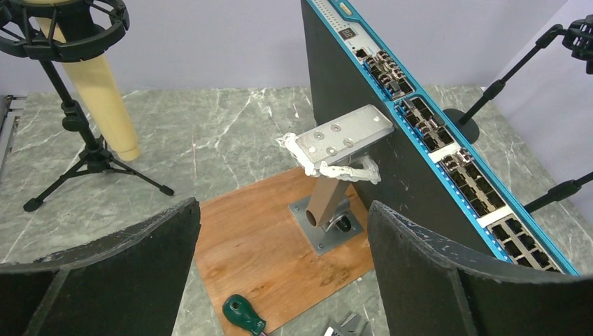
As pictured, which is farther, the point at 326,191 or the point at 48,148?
the point at 48,148

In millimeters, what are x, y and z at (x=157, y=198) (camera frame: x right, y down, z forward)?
(-225, 47, 492)

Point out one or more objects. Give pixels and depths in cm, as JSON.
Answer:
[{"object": "beige mic", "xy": [90, 84], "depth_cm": 26.7}]

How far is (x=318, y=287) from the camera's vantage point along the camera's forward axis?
0.456 m

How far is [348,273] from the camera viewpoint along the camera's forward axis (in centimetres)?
47.8

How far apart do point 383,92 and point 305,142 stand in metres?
0.103

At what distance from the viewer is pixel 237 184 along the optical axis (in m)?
0.537

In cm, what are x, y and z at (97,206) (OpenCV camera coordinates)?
(-30.7, 5.6, 46.3)

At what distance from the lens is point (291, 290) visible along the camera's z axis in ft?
1.463

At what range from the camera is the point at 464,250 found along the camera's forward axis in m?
0.089

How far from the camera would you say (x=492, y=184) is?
25.4 centimetres

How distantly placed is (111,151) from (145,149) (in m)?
0.056

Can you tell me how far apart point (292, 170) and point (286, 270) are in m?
0.188

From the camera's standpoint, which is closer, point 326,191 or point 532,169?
point 326,191

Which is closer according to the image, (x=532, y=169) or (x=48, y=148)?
(x=48, y=148)

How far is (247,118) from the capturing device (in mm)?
628

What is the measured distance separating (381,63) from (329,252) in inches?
11.88

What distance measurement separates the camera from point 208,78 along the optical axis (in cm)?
63.5
